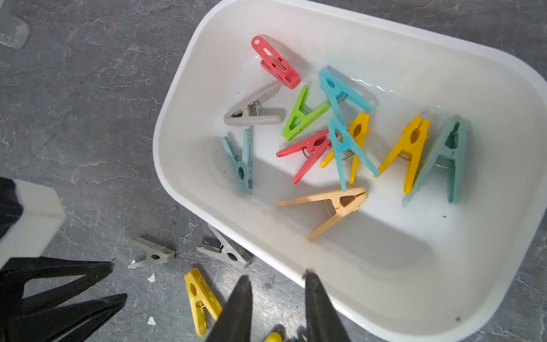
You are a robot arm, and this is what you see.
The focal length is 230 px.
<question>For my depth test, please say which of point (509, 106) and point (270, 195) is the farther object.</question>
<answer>point (270, 195)</answer>
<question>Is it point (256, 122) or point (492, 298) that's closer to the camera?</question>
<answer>point (492, 298)</answer>
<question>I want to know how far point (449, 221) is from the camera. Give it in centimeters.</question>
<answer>17.8</answer>
